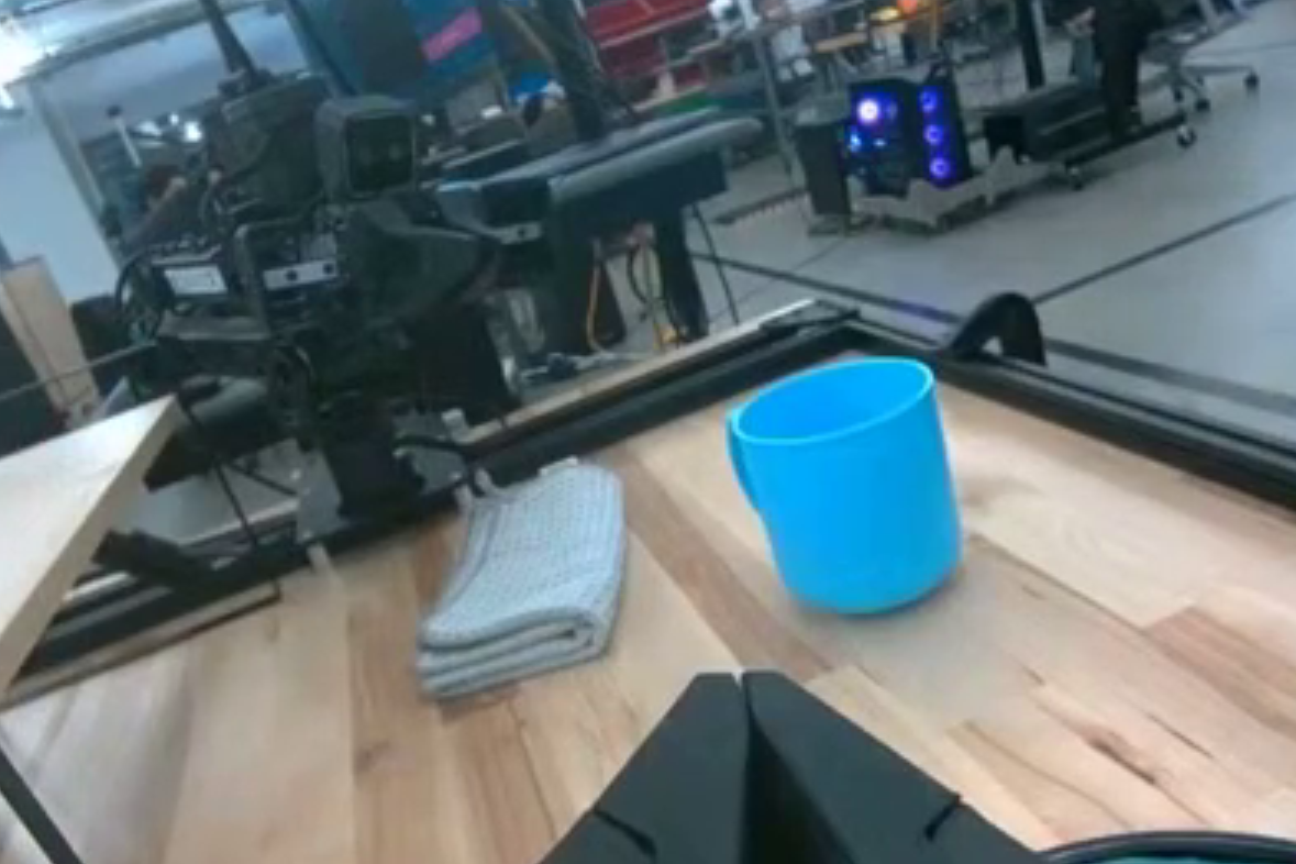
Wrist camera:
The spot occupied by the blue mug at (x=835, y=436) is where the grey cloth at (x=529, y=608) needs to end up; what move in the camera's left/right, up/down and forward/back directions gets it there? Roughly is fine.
Right by 128 mm, then up by 74 mm, then back by 90 mm.
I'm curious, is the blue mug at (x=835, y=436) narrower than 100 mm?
Yes.
